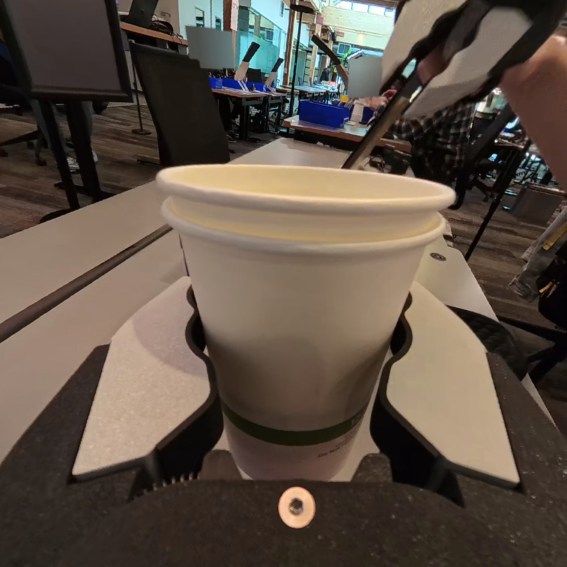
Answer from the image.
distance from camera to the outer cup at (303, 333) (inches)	3.1
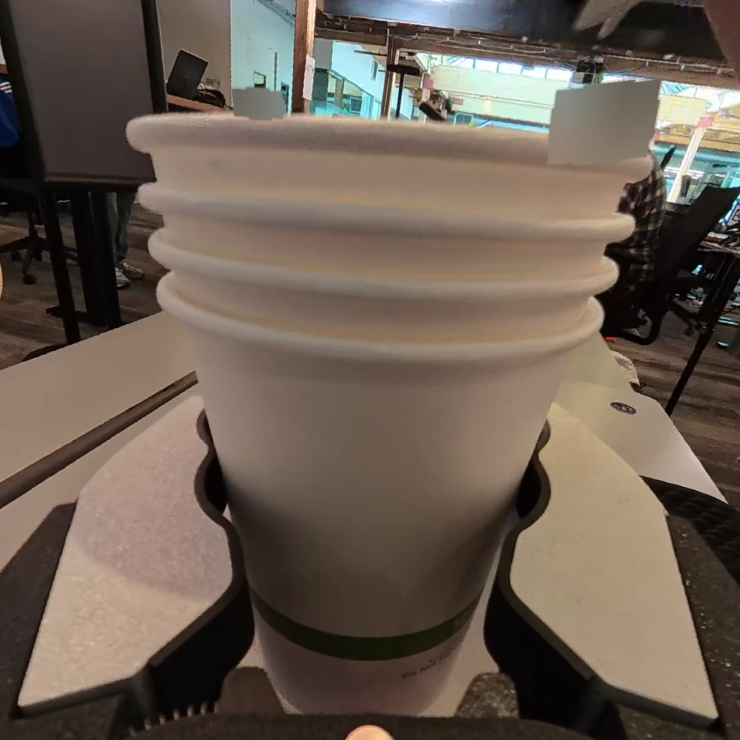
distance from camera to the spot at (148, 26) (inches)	33.4
